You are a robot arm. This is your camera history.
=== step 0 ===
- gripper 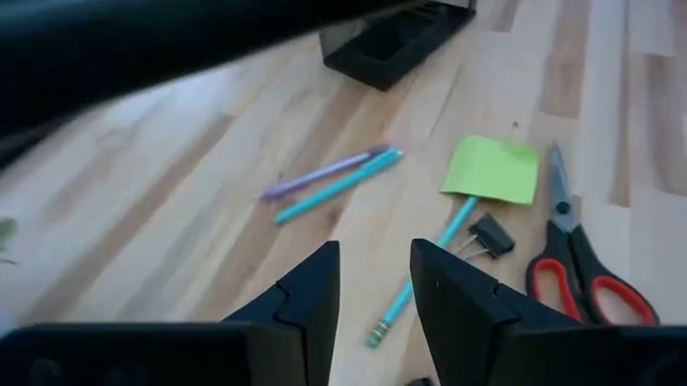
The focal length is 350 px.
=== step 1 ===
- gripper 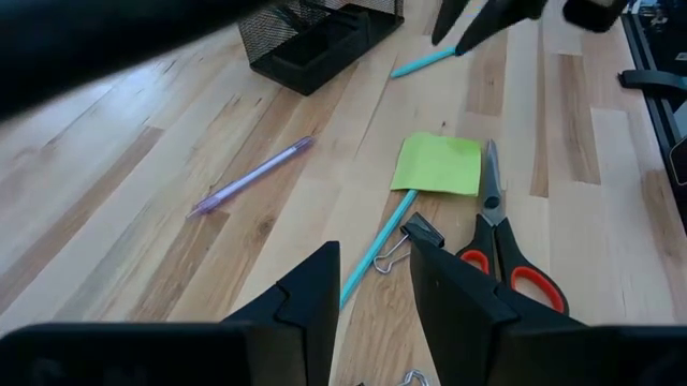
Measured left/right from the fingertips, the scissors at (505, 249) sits 4 inches to the right.
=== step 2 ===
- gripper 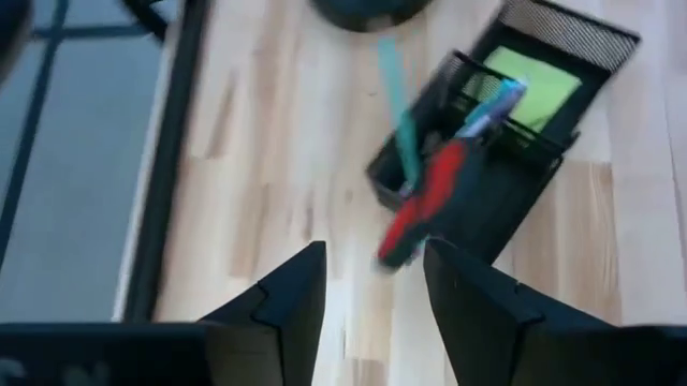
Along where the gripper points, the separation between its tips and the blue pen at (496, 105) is 5 inches.
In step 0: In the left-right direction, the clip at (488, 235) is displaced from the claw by 4 inches to the right.
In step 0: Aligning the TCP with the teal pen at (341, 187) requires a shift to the left.
